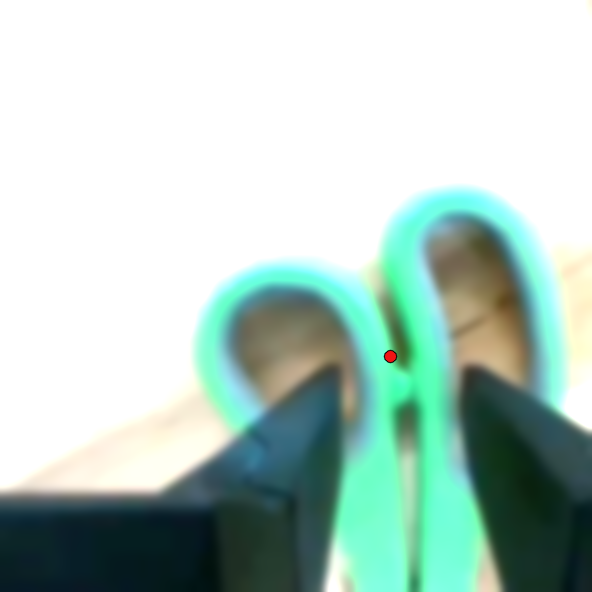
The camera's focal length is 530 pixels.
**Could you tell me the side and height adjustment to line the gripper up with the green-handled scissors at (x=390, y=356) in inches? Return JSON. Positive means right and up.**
{"right_in": -0.2, "up_in": 0.3}

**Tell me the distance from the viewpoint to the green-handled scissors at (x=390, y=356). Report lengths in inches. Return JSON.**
{"value_in": 4.3}

